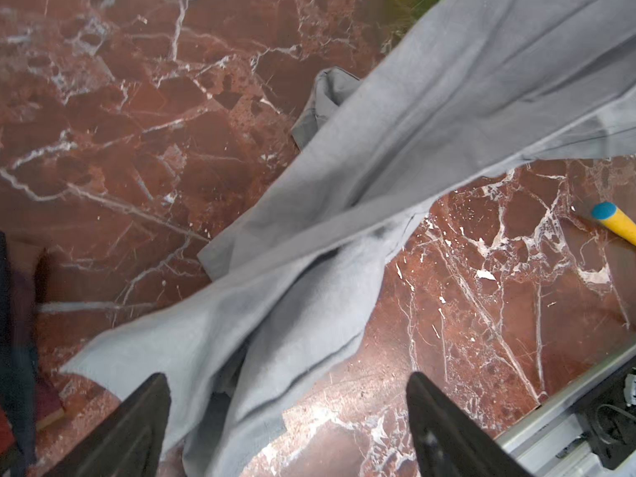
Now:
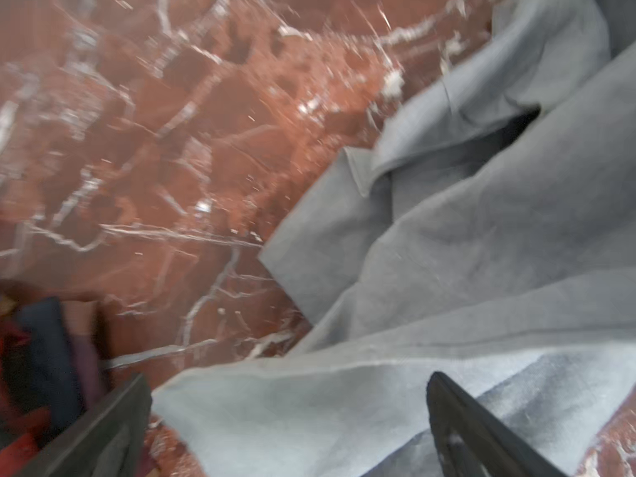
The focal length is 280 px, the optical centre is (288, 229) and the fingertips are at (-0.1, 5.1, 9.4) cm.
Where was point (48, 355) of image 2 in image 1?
out of view
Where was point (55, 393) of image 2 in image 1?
out of view
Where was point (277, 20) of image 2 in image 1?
[260, 92]
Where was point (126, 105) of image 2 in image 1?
[122, 96]
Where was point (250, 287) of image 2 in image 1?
[193, 270]
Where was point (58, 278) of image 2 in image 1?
out of view
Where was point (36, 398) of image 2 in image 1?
out of view
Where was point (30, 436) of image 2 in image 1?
out of view
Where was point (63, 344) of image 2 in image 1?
[4, 275]
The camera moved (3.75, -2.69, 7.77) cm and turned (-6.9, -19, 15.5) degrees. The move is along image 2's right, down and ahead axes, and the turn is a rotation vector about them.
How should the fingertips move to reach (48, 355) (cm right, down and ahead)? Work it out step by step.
In image 1: out of view, so can't triangulate
Depth ≈ 19.5 cm
Right of the camera ≈ -16.8 cm
Down from the camera ≈ 8.2 cm
From the fingertips = (right, down, depth) - fingertips = (-16.8, 8.2, 19.5) - (-0.1, 5.1, 9.4) = (-16.7, 3.1, 10.1) cm
Would the fingertips close on that exact spot? no
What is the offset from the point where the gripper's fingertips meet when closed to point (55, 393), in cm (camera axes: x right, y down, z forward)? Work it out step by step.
In image 1: out of view, so can't triangulate
Depth ≈ 18.8 cm
Right of the camera ≈ -15.7 cm
Down from the camera ≈ 10.3 cm
From the fingertips = (right, down, depth) - fingertips = (-15.7, 10.3, 18.8) - (-0.1, 5.1, 9.4) = (-15.6, 5.2, 9.4) cm
Would the fingertips close on that exact spot? no
